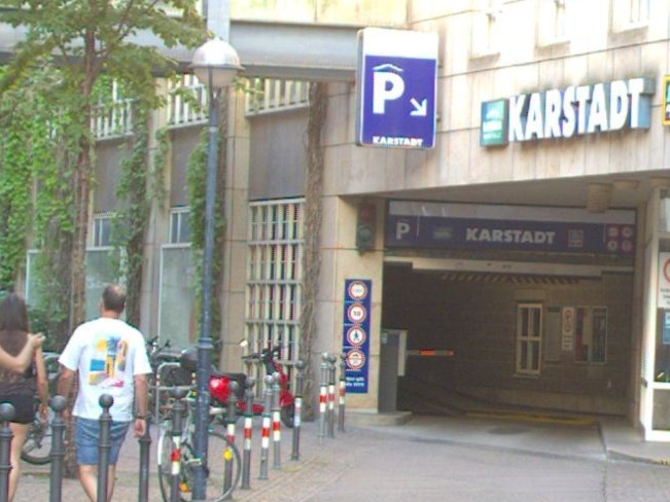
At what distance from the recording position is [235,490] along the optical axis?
29872 mm

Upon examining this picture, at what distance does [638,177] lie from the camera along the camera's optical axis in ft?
139

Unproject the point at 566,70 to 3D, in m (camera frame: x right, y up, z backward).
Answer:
(2.81, 2.18, -42.75)

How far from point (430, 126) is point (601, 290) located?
33.2 ft

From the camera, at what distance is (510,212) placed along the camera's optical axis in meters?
50.3

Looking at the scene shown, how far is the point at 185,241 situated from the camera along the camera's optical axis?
60132 millimetres

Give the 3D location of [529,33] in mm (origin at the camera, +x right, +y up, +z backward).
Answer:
(2462, 2736, -44610)

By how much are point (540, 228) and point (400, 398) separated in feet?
10.3

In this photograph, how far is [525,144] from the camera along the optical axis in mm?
43983

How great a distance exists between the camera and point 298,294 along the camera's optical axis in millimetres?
54596

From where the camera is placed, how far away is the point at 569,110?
42.2 m

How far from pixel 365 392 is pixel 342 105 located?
672 centimetres

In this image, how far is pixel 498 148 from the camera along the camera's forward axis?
45027 millimetres

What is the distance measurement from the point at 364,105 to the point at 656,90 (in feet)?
37.7

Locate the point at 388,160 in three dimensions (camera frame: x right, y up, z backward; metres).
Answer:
(0.75, 1.25, -49.52)

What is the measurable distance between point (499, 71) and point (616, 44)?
13.5 ft

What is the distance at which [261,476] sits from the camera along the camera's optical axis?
3171 centimetres
